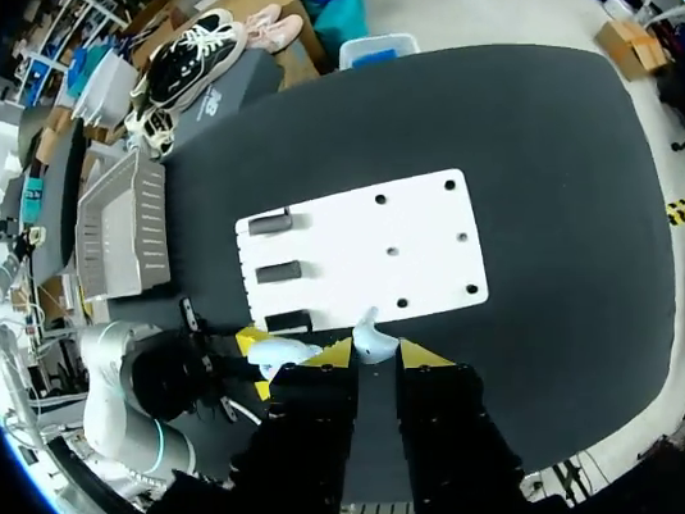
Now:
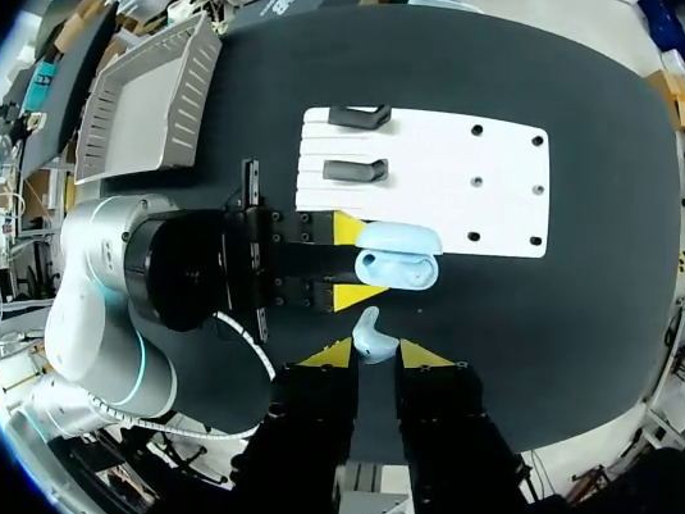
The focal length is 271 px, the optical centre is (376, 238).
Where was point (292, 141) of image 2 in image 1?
[233, 252]
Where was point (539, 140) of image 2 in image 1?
[451, 183]
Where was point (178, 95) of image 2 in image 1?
[139, 228]
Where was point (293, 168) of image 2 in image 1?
[239, 275]
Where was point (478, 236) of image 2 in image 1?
[406, 302]
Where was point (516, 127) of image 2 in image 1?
[423, 179]
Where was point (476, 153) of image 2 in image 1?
[386, 221]
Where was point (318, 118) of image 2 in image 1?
[244, 229]
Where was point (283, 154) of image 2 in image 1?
[229, 264]
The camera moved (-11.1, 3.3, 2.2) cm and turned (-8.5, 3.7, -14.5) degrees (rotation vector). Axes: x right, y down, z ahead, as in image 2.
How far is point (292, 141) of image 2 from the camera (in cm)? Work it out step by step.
In image 1: (233, 252)
Lens distortion: too large to triangulate
Depth by eye ≈ 30.1 cm
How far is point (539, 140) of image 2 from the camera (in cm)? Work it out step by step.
In image 1: (451, 183)
Lens distortion: too large to triangulate
Depth by eye ≈ 26.6 cm
